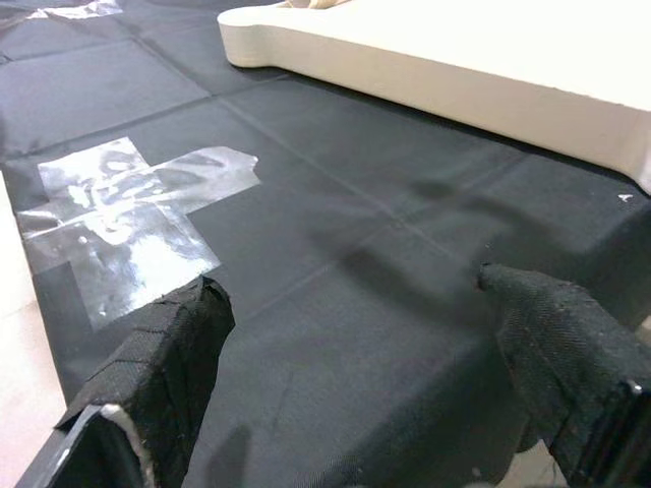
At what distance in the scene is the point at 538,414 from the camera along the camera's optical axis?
7.9 centimetres

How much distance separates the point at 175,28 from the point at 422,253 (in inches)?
19.15

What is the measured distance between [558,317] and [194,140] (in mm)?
278

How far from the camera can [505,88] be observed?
0.249 meters

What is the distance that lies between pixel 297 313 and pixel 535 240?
126mm

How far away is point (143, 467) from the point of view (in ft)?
0.214

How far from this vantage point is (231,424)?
147 mm

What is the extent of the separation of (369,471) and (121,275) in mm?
146

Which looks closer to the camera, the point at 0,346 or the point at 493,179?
the point at 0,346

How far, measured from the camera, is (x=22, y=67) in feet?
1.411

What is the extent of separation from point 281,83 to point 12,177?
0.219 meters

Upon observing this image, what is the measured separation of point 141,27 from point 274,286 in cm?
50.1

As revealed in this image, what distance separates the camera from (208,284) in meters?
0.097

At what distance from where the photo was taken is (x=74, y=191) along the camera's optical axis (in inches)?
10.09

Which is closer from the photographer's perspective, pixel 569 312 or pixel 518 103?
pixel 569 312

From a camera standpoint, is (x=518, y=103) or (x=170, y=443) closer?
(x=170, y=443)

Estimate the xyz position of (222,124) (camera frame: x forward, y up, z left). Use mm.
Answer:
(312, 97, 80)

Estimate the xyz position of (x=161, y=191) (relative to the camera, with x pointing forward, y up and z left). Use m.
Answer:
(0.251, 0.036, 0.102)

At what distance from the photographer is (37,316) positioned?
0.190 metres

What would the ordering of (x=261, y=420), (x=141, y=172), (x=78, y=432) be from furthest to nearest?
(x=141, y=172) → (x=261, y=420) → (x=78, y=432)

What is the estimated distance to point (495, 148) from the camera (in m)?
0.273

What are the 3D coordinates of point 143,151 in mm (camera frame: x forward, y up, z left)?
(288, 70, 129)

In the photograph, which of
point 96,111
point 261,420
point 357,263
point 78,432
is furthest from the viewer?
point 96,111
